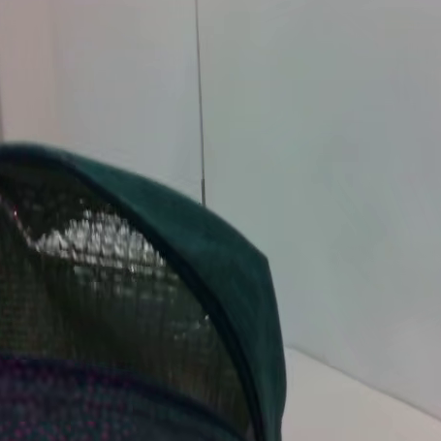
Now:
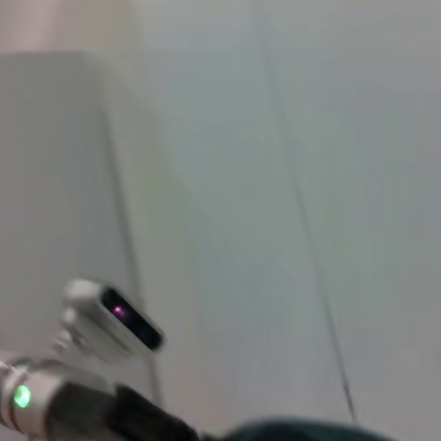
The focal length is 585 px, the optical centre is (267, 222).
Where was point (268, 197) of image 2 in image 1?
out of view
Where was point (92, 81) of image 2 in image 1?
out of view
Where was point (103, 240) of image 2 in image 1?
out of view
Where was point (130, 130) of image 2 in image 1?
out of view
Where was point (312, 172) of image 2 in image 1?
out of view
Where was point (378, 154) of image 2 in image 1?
out of view
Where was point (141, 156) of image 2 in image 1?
out of view
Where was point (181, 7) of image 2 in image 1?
out of view
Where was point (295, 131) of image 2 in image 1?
out of view
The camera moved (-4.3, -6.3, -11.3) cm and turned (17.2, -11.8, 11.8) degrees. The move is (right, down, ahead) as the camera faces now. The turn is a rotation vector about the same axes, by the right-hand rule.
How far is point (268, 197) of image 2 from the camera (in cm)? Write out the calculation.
Same point in image 1: out of view, so can't triangulate
Depth: about 79.2 cm
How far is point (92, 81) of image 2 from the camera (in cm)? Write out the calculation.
Same point in image 1: out of view, so can't triangulate
Depth: about 148.7 cm
